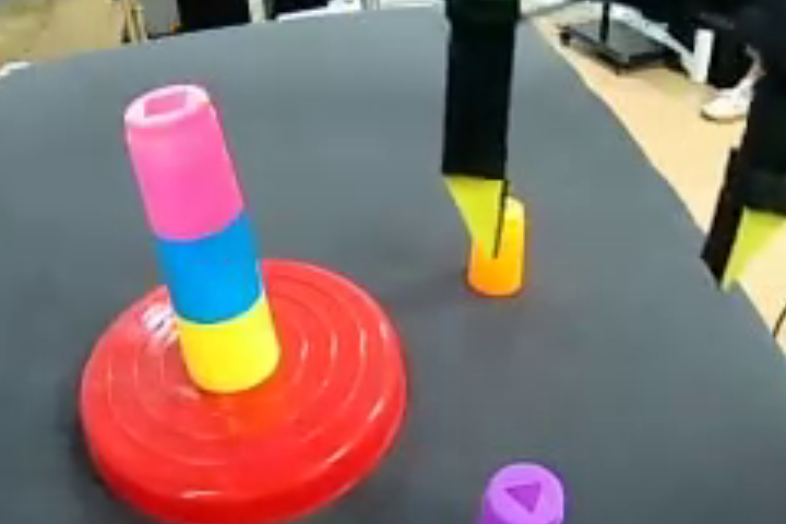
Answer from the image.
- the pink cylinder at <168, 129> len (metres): 0.064
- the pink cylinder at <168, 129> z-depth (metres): 0.251
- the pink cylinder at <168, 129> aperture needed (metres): 0.038
